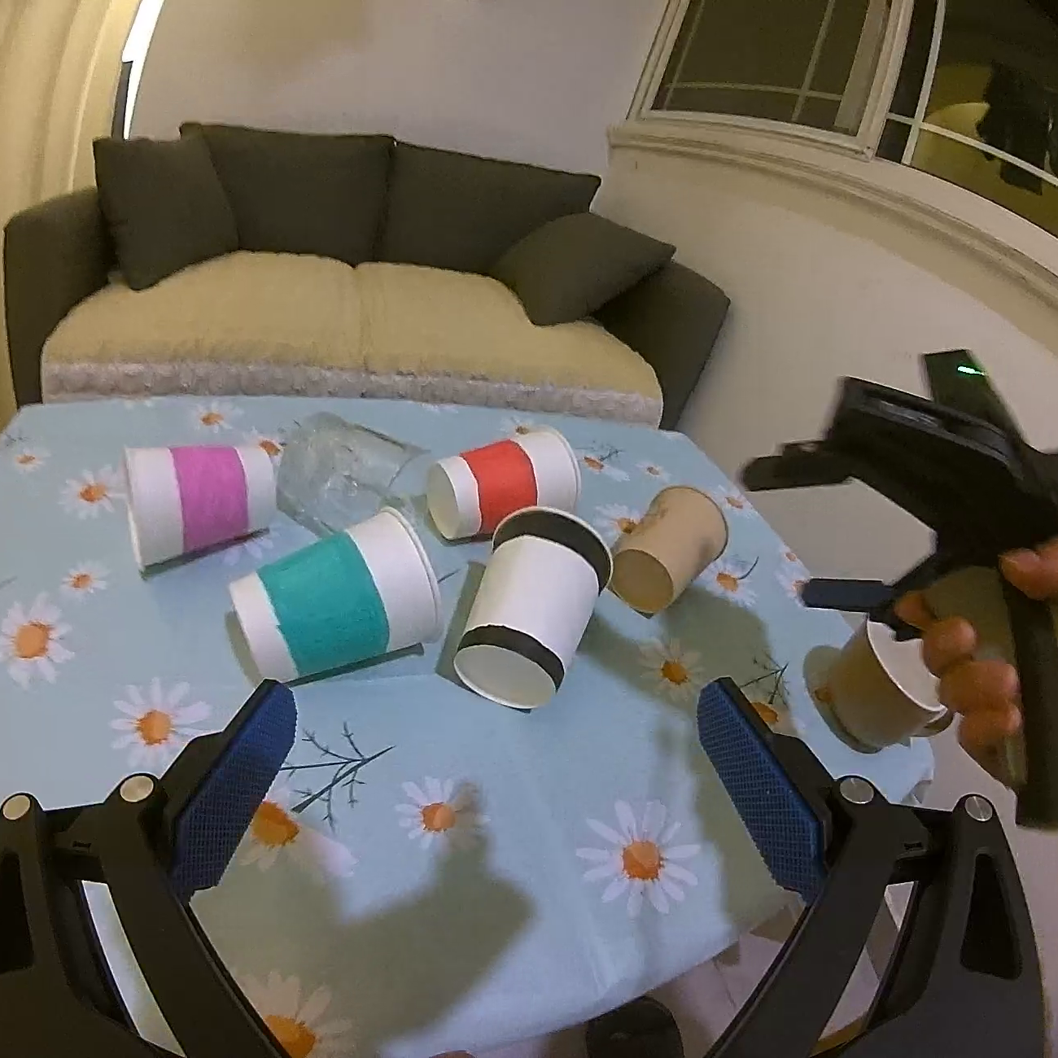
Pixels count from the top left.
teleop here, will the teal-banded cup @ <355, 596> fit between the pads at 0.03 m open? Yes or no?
No.
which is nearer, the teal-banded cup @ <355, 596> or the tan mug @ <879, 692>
The teal-banded cup.
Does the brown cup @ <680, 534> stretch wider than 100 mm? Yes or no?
No.
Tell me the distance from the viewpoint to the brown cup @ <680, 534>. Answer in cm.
33 cm.
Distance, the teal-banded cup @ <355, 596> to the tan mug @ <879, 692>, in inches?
13 in.
